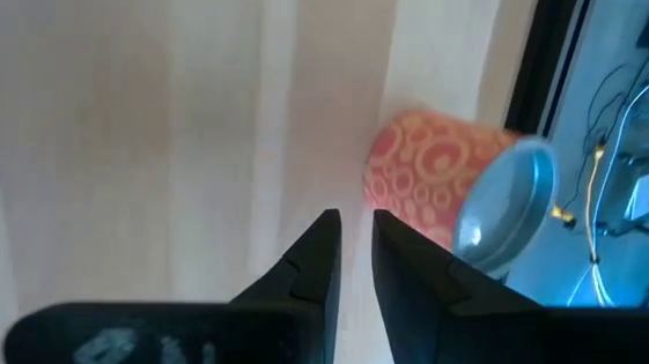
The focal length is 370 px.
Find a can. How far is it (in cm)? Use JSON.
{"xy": [459, 176], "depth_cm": 14.2}
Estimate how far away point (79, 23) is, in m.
0.103
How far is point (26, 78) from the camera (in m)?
0.101
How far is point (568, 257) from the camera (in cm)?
244.0
